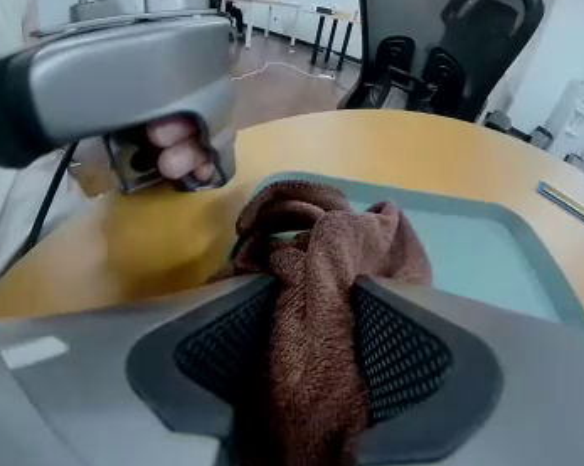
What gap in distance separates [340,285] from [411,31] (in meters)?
0.77

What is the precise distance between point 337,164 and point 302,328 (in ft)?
0.53

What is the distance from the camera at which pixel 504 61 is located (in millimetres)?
386

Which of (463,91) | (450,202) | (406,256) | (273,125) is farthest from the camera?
(463,91)

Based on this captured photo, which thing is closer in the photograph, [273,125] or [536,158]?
[273,125]

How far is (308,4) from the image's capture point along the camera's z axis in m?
3.00

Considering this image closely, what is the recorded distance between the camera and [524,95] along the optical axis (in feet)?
7.43

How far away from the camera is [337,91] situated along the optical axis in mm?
2597

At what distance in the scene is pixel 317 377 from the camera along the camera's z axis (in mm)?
96

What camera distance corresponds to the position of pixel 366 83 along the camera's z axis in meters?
0.72

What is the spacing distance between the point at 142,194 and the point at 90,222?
0.04 m

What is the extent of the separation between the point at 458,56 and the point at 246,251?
2.385ft

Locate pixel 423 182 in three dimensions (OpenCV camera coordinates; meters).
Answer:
(0.127, -0.044, 0.225)

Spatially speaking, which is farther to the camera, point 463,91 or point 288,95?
point 288,95

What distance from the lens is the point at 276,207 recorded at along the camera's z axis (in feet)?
0.43

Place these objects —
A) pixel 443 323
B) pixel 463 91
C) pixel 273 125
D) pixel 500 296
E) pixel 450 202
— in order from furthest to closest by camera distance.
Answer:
pixel 463 91, pixel 273 125, pixel 450 202, pixel 500 296, pixel 443 323

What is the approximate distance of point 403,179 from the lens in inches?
8.83

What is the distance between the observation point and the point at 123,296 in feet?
0.41

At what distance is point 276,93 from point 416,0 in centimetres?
210.7

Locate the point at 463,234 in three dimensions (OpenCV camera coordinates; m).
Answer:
(0.138, 0.008, 0.184)

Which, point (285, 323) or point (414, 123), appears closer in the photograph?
point (285, 323)

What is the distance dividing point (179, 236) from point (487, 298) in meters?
0.20

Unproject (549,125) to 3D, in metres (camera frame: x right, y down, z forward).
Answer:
(3.493, -1.187, 2.233)
